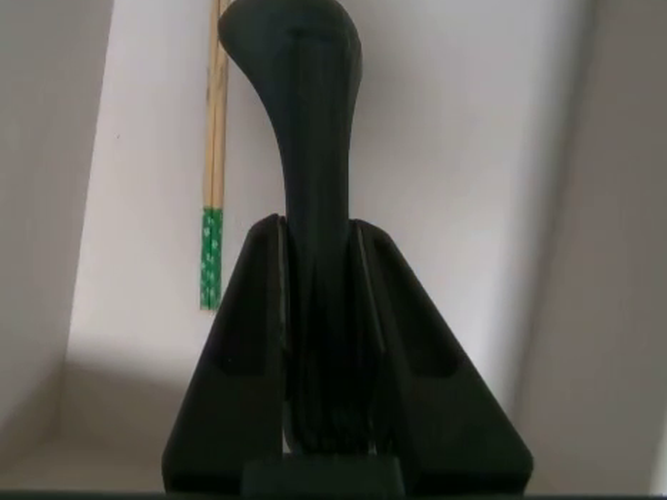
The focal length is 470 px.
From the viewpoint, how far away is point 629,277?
9.38 inches

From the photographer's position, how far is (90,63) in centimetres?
30.2

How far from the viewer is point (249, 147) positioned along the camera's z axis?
33.0 centimetres

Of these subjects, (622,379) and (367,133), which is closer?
(622,379)

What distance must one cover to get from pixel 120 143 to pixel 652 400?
0.340 metres

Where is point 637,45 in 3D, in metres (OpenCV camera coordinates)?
(0.158, -0.108, 0.260)

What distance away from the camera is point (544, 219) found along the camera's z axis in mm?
330

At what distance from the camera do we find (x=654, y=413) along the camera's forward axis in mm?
208

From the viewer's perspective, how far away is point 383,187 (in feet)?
1.095

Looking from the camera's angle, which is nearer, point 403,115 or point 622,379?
point 622,379

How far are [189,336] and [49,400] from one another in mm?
113

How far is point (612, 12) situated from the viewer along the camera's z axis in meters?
0.289

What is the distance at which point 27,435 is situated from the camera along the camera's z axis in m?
0.300

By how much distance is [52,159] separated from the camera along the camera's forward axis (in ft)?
0.916

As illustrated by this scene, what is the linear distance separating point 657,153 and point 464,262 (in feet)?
0.428

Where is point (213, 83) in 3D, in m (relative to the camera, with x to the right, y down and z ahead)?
(-0.085, -0.118, 0.323)

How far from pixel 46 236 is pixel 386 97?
249mm

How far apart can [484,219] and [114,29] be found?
11.56 inches

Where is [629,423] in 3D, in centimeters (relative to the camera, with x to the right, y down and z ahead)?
(13.0, 7.7, 22.0)

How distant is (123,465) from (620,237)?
341mm
